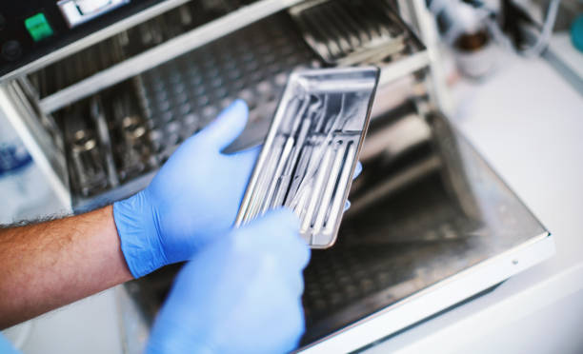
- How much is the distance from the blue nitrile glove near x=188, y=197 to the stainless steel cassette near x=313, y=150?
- 5.0 inches.
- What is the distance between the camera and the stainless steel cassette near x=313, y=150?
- 20.5 inches.
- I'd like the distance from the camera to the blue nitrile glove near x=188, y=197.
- 20.8 inches.
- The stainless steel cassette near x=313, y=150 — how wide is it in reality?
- 3.4 inches.
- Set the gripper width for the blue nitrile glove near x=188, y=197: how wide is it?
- 3.4 inches.
